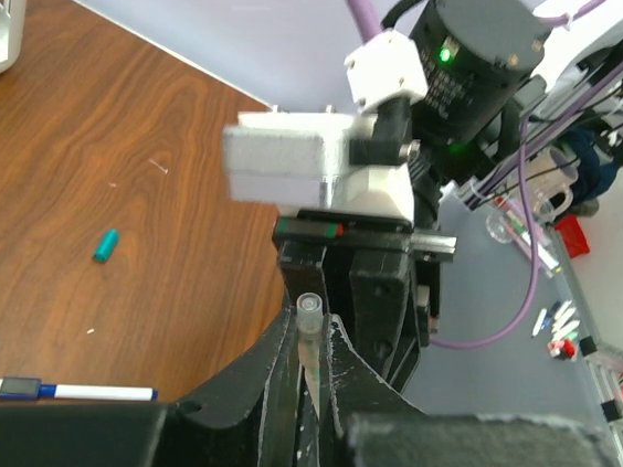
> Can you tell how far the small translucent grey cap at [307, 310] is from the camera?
0.130 m
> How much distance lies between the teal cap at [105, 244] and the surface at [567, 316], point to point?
0.734 m
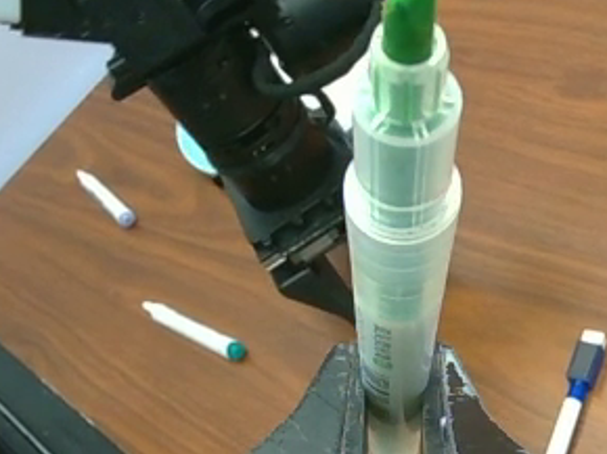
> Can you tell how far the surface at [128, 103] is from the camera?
0.804 m
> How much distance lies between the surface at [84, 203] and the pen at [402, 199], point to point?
0.686 m
